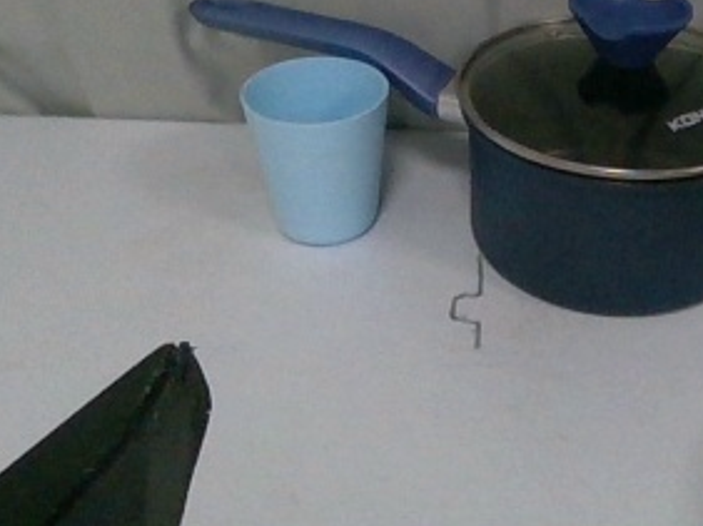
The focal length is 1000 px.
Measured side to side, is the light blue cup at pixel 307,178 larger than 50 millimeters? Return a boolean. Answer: True
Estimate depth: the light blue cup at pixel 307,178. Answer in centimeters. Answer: 51.9 centimeters.
